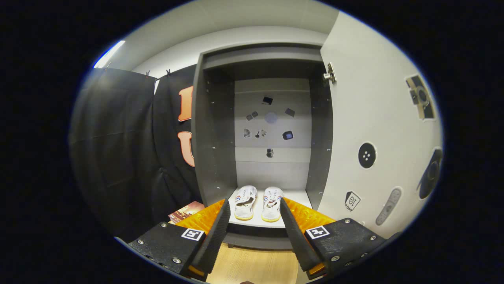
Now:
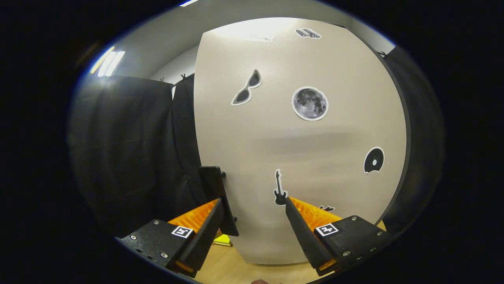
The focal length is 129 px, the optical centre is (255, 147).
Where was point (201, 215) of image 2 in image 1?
on the gripper
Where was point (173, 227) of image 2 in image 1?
on the gripper
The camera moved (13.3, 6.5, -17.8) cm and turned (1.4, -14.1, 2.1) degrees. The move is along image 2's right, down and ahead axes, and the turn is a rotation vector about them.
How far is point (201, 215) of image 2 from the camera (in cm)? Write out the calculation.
In image 1: it moves with the camera, so can't triangulate
Estimated depth ≈ 10.3 cm
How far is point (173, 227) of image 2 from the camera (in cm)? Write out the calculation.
In image 1: it moves with the camera, so can't triangulate
Estimated depth ≈ 6.6 cm
